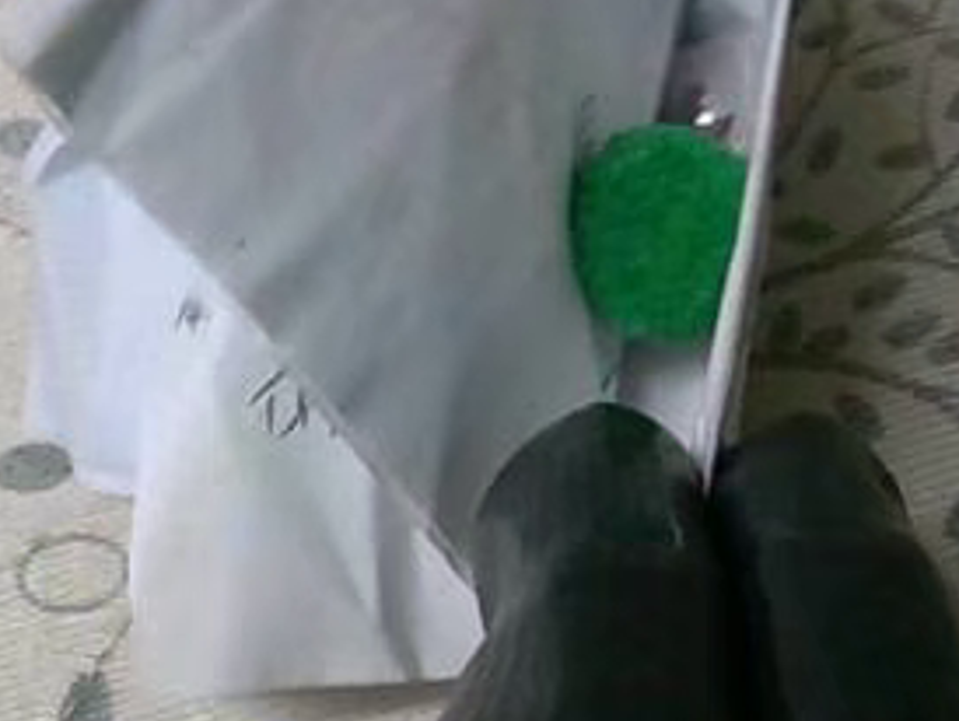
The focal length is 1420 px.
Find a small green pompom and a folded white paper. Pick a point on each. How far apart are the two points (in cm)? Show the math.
Small green pompom: pixel (659, 229), depth ≈ 12.7 cm
Folded white paper: pixel (369, 183), depth ≈ 11.3 cm
Difference in the image plane ≈ 2.4 cm
Depth difference = 12.7 - 11.3 = 1.4 cm
Straight-line distance = sqrt(difference in the image plane^2 + depth difference^2) = sqrt(2.4^2 + 1.4^2) = 2.8 cm
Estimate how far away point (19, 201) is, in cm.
15.7
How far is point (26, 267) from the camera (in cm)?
15.3
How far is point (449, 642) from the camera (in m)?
0.129
